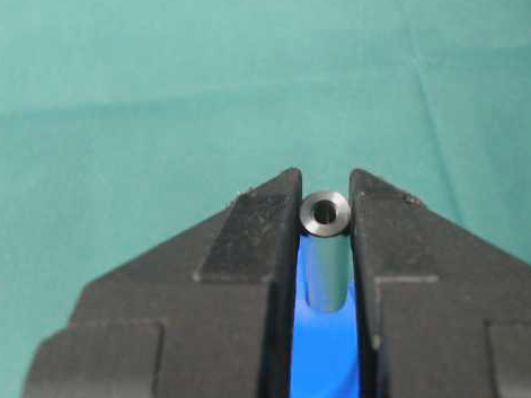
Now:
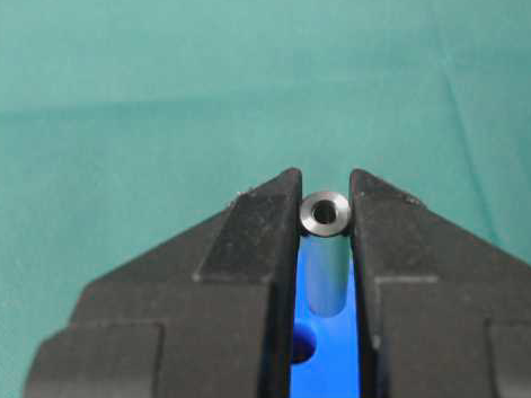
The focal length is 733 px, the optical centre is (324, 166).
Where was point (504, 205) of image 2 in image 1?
[472, 197]
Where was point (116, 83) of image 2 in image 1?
[101, 86]
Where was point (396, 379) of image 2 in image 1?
on the gripper
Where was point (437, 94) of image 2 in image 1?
[409, 92]
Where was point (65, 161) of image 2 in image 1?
[52, 161]
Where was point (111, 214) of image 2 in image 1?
[96, 211]
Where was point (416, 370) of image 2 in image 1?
on the gripper
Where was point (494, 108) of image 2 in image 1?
[463, 105]
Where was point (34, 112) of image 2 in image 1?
[21, 114]
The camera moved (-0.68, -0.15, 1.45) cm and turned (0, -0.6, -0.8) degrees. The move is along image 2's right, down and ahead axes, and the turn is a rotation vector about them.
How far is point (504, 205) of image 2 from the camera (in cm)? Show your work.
Same point in image 1: (472, 197)
Lens distortion: small
With the camera's turn undone = (472, 197) rotated by (0, 0.6, 0.8) degrees = (480, 199)
Shift in x = 480 - 504 = -24 px
Pixels from centre = 480 - 324 = 156 px
Depth = (focal length · move right - pixels from centre · move ahead) / shift = (733 · (-0.68) - 156 · 1.45) / (-24) = (-498.44 - 226.2) / (-24) = -724.64 / (-24) = 30.2 cm
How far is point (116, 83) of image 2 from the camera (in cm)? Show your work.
Same point in image 1: (101, 86)
Lens distortion: small
With the camera's turn undone = (101, 86) rotated by (0, 0.6, 0.8) degrees = (110, 83)
Shift in x = 110 - 116 = -6 px, too small to triangulate
Depth ≈ 33.7 cm
